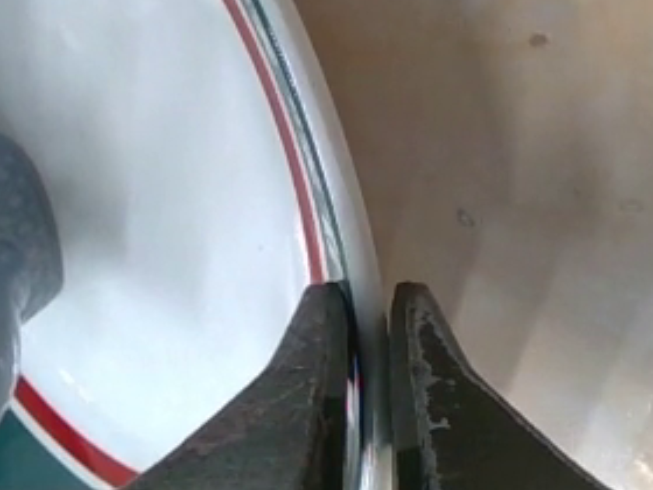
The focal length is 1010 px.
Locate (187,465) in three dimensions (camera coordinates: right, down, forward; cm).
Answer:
(-1.1, 1.8, 8.7)

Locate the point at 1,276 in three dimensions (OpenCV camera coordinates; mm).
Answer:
(-65, 6, 209)

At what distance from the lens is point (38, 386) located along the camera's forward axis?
0.256 metres

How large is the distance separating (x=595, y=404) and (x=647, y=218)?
34 mm

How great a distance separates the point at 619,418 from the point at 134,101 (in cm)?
10.4

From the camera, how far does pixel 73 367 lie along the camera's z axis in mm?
244

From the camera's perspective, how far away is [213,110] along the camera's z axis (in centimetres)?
17.5

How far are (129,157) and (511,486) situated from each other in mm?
134

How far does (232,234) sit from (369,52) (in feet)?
0.156

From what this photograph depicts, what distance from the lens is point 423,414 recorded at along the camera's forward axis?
3.87 inches

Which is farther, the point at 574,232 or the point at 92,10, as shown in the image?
the point at 92,10

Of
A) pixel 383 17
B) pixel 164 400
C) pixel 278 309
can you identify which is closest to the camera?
pixel 383 17

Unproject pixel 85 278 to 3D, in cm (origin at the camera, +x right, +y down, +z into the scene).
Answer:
(-5.2, 0.7, 22.7)

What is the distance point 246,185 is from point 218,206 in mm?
10

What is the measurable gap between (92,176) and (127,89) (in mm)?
27

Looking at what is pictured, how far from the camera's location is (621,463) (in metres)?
0.153

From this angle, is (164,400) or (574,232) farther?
(164,400)

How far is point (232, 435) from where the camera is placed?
0.094 meters

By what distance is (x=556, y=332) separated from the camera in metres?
0.152

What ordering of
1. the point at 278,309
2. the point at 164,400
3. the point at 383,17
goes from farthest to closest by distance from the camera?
the point at 164,400
the point at 278,309
the point at 383,17

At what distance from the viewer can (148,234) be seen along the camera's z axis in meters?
0.204

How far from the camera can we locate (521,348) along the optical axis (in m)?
0.157

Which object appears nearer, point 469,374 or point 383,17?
point 469,374
